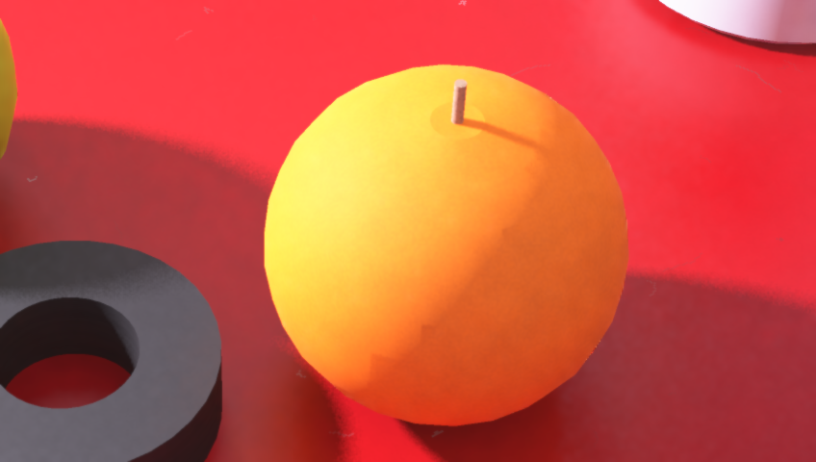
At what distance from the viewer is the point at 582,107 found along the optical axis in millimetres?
541

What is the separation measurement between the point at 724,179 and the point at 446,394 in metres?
0.129

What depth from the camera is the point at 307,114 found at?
0.534m

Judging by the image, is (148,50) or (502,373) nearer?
(502,373)

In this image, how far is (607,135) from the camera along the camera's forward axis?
534 mm

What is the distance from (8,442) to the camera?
43.0 cm

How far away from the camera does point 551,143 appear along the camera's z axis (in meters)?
0.429

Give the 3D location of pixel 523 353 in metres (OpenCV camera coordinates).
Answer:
(0.024, 0.025, 0.423)

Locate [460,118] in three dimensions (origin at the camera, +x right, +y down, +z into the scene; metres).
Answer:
(0.011, -0.023, 0.424)

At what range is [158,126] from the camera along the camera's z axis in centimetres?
52.8

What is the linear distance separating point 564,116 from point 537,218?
31 millimetres

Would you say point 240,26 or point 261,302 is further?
point 240,26

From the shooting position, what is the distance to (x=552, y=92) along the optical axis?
0.544m

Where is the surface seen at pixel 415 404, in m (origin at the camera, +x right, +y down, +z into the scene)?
(0.002, 0.036, 0.432)

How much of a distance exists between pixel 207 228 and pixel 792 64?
0.549 ft

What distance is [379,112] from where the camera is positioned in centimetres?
43.0

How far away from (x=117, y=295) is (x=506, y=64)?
0.141 metres

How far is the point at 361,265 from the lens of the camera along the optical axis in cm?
41.8

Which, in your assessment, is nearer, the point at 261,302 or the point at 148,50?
the point at 261,302

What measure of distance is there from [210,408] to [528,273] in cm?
7.8

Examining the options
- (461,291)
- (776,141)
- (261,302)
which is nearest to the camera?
(461,291)

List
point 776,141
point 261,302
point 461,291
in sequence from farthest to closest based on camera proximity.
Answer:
point 776,141
point 261,302
point 461,291

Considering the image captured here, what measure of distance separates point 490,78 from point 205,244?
9.5 centimetres
